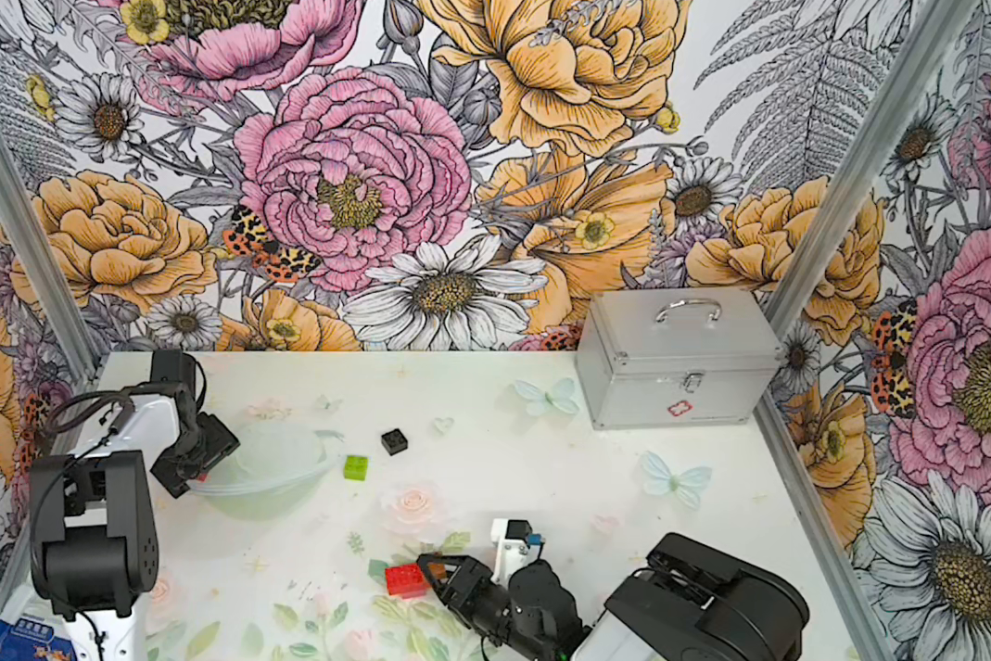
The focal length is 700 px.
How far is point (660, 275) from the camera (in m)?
1.154
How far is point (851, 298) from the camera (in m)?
1.031
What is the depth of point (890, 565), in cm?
95.6
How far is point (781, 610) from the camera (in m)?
0.537
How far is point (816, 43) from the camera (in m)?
0.877
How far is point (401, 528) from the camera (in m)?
1.025
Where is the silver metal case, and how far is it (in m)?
(676, 357), 1.053 m
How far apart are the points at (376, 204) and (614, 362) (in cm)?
42.4
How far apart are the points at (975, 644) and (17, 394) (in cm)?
130.7
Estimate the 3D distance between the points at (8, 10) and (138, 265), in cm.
38.1
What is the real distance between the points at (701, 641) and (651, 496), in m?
0.568
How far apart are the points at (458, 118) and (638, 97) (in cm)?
23.8
